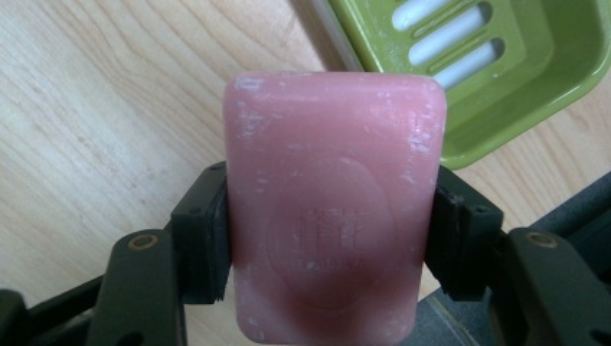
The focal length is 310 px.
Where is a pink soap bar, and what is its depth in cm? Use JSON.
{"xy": [333, 134], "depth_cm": 7.2}
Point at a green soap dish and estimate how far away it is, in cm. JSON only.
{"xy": [515, 54], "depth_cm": 14.4}
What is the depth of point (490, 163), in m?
0.17
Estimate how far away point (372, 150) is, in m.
0.07
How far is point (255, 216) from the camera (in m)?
0.08
